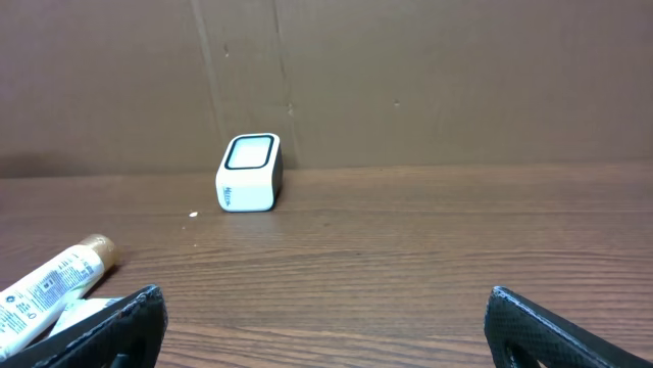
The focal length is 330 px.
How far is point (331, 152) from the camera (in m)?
0.639
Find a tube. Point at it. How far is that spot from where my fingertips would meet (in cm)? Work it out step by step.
Where the fingertips would meet: at (322, 304), depth ≈ 9.5 cm
Tube: at (35, 300), depth ≈ 32.7 cm
Ahead = object depth - fingertip depth = 32.7 - 9.5 = 23.2 cm
Right of the fingertips ≈ -28.7 cm
Down from the fingertips ≈ 8.2 cm
Total distance = √(ahead² + right² + down²) = √(23.2² + (-28.7)² + 8.2²) = 37.8 cm
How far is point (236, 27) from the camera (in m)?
0.568
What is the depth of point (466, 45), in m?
0.526
